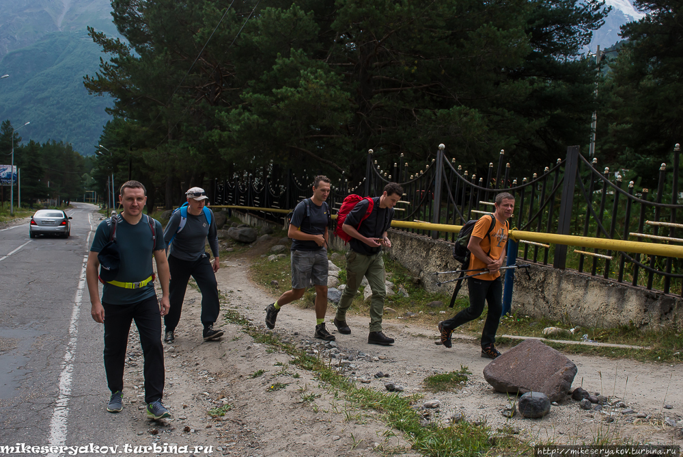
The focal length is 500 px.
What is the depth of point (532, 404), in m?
3.53
